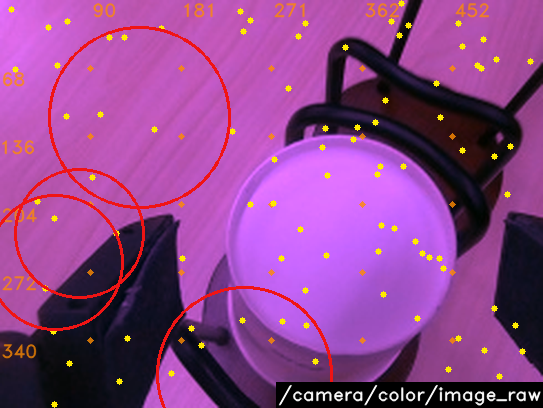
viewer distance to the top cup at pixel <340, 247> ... 11.7 cm.
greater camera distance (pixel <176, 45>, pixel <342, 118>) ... Pixel <176, 45>.
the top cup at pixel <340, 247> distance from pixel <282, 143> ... 17.1 cm.
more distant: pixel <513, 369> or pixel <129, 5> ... Pixel <129, 5>.
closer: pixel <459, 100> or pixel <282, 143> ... Pixel <459, 100>.
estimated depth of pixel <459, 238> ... 14.9 cm.
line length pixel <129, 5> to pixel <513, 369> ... 31.3 cm.
